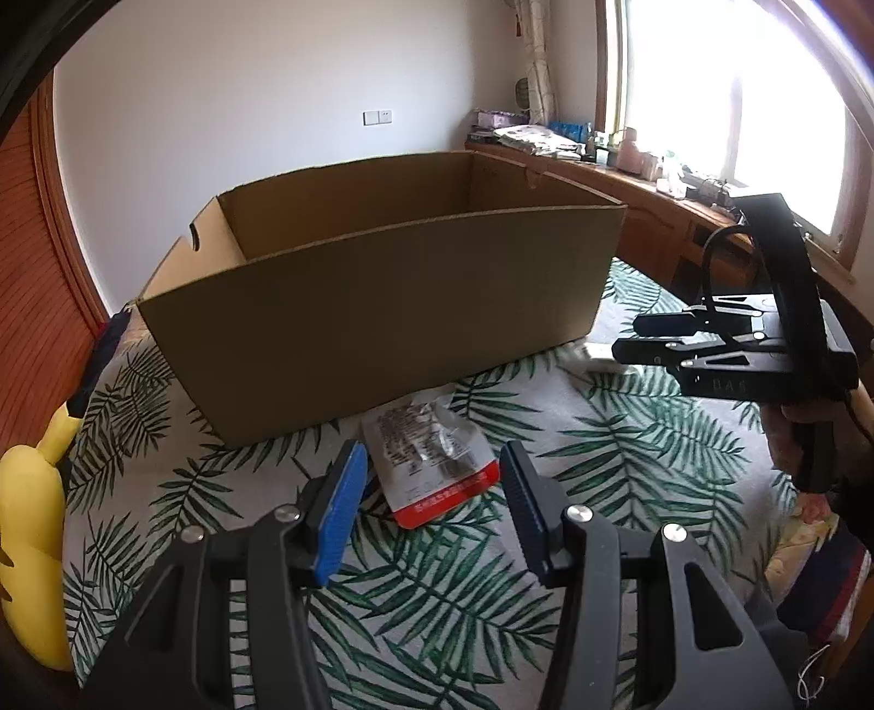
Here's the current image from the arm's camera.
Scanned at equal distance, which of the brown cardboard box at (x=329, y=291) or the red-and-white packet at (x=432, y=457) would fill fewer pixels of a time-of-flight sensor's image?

the red-and-white packet

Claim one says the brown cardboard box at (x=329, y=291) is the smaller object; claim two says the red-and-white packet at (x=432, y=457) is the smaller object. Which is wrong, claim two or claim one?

claim one

